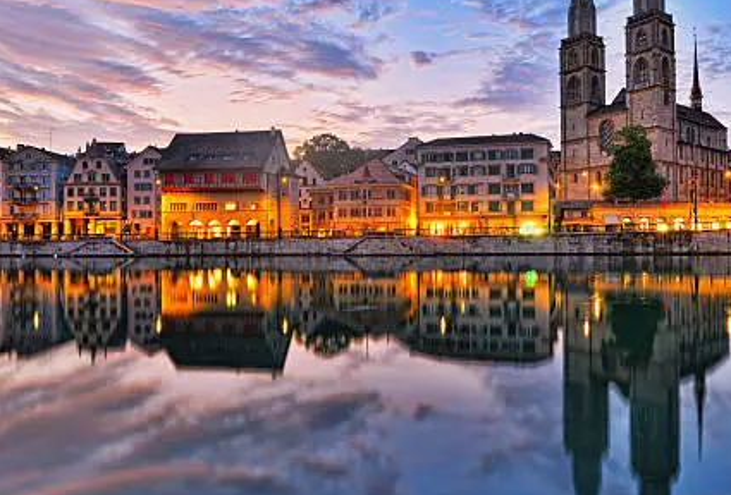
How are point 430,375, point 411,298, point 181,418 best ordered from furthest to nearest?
point 411,298
point 430,375
point 181,418

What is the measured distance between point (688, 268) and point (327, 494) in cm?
4548

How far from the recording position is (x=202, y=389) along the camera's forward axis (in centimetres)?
1268

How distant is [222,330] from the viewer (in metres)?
20.6

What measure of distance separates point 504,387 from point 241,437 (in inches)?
198

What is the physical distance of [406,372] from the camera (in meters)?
13.8

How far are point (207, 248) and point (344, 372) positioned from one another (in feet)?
226

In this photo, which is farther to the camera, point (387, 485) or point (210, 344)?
point (210, 344)

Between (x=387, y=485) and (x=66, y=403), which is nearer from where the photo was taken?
(x=387, y=485)

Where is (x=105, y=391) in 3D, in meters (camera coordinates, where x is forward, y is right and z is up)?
(12.69, -4.76, -2.64)

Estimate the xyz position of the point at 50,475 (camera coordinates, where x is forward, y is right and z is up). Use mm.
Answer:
(8180, -3687, -2679)

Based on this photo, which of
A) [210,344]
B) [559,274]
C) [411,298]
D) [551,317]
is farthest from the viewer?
[559,274]

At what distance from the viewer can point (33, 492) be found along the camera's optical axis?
7.67 m

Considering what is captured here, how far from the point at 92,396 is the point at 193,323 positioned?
1011 centimetres

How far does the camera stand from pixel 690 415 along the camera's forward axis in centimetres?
995

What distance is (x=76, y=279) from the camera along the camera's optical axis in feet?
156

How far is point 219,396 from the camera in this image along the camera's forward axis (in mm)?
12083

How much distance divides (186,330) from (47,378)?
6778mm

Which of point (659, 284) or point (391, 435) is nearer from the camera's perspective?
point (391, 435)

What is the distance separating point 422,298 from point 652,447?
830 inches

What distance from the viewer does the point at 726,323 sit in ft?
62.3

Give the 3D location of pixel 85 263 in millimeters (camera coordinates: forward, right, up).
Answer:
(72656, -29562, -1693)

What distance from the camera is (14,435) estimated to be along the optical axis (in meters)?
9.87
